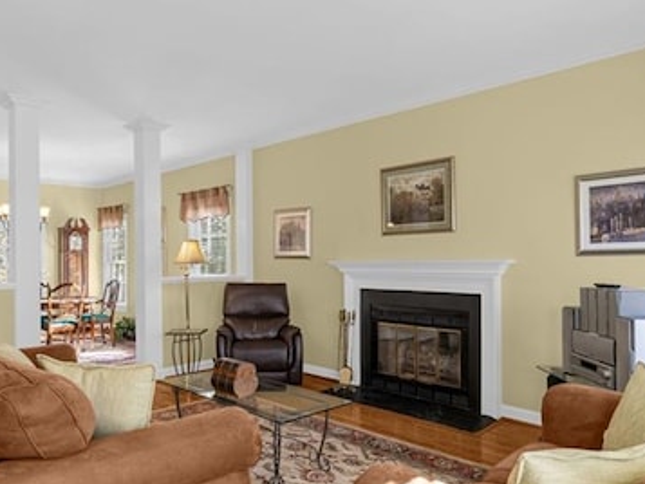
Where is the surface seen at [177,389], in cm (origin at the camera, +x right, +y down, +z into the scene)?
(-93, 94, 320)

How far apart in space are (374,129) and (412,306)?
164 centimetres

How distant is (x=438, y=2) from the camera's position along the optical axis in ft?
9.64

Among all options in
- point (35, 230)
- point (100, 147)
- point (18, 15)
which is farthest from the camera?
point (100, 147)

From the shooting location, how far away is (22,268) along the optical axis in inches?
159

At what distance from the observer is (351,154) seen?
5.07 metres

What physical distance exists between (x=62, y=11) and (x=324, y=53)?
162 centimetres

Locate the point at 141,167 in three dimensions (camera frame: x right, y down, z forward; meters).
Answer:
(-1.79, -0.73, 4.99)

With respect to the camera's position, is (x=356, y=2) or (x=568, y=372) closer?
(x=356, y=2)

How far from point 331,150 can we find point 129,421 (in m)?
3.95

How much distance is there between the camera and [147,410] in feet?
5.55

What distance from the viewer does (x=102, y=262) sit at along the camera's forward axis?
331 inches

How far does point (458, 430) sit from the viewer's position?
3725 mm

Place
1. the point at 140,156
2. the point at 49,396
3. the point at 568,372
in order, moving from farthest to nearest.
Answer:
the point at 140,156 → the point at 568,372 → the point at 49,396

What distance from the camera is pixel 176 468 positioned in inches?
60.1

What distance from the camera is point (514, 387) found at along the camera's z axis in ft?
13.3

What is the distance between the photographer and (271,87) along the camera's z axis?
4161 millimetres

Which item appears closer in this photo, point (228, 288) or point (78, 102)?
point (78, 102)

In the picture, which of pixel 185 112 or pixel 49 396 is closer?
pixel 49 396

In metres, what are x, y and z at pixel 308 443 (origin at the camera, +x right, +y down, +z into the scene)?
(-0.11, 1.31, 3.33)

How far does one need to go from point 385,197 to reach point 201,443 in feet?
11.4

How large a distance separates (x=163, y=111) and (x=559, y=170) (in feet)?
10.6

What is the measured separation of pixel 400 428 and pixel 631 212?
6.78ft
